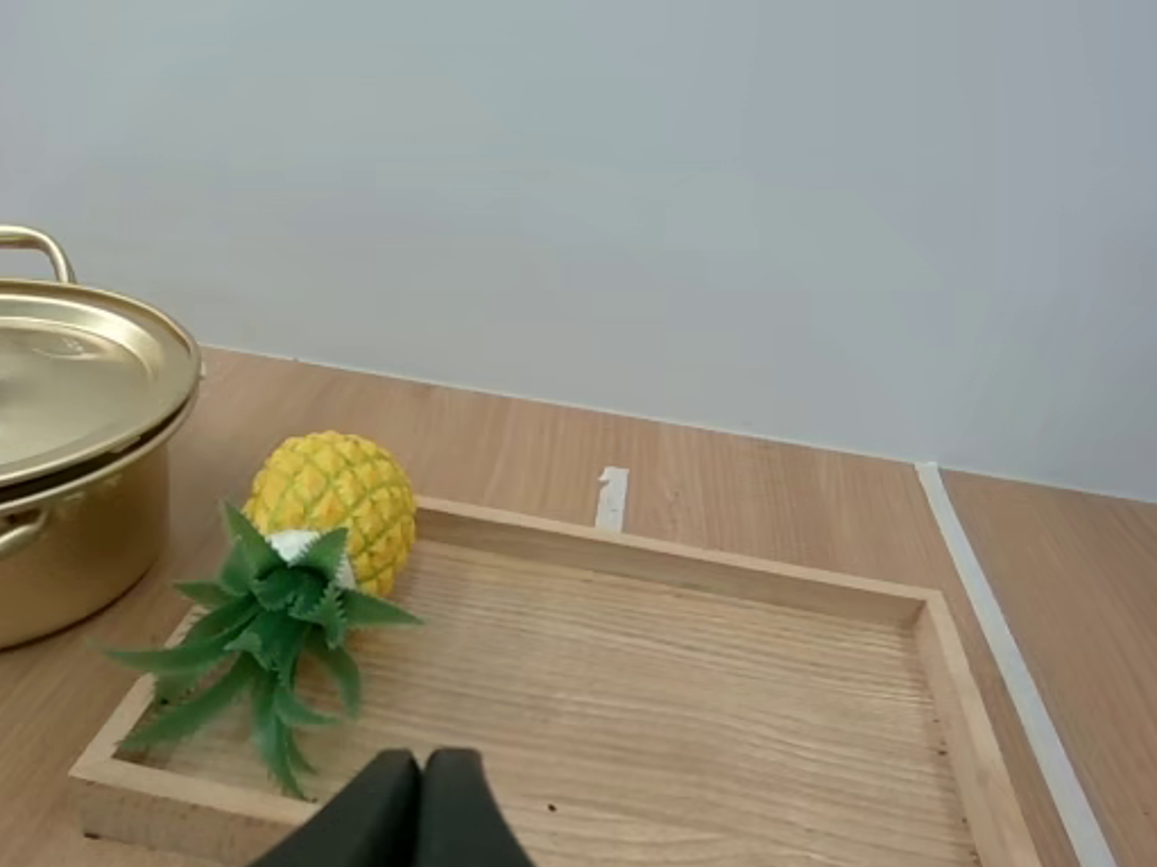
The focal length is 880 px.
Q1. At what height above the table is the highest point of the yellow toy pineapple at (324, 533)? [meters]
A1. It reaches 0.067m.

